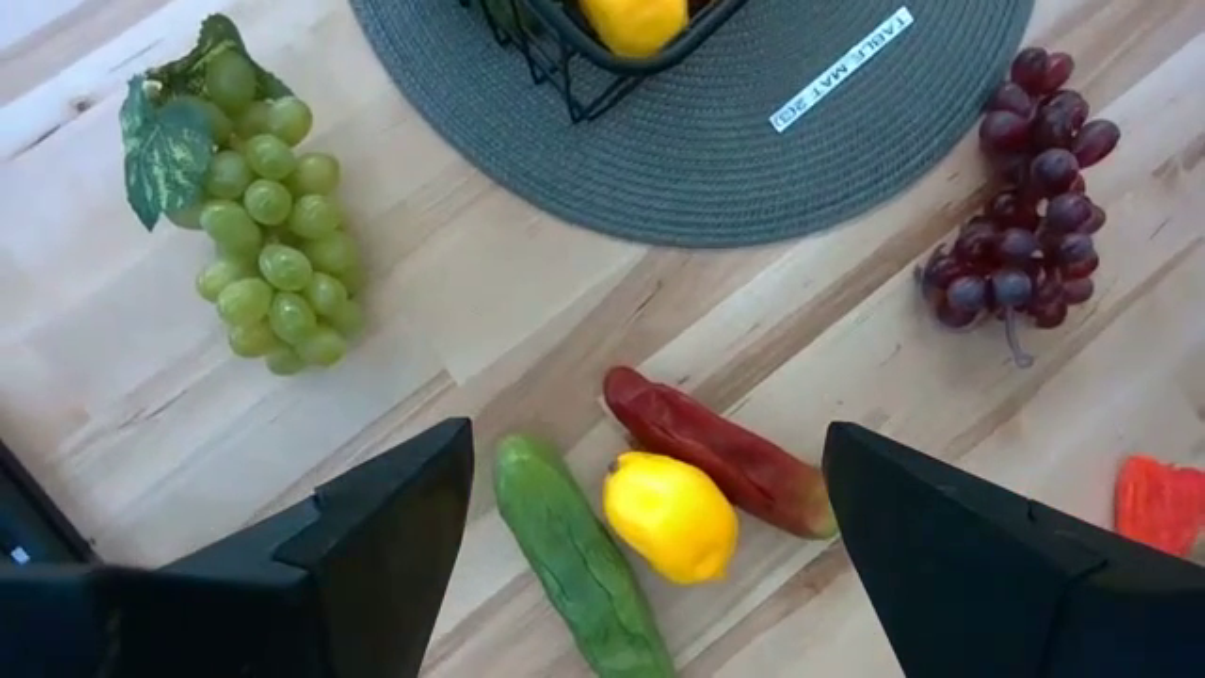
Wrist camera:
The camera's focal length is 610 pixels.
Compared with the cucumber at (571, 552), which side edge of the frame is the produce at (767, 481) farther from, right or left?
left
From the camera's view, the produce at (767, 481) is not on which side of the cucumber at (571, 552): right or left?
left
